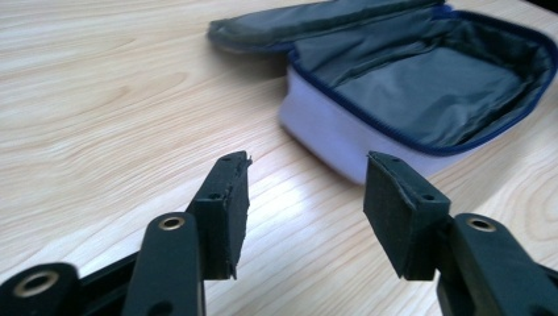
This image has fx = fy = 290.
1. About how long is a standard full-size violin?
A full-size violin is about 60 centimetres long.
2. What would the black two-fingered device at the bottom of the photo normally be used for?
It is used to grasp and pick up objects.
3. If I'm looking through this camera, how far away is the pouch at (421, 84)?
23 cm
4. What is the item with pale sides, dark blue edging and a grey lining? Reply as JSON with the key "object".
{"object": "open zip-up fabric case"}
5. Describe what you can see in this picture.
A light wood-grain surface fills most of the view, with an open, empty case near the top right. The case has pale sides, dark blue trim and a grey lining. Two black gripper fingers reach in from the bottom of the picture.
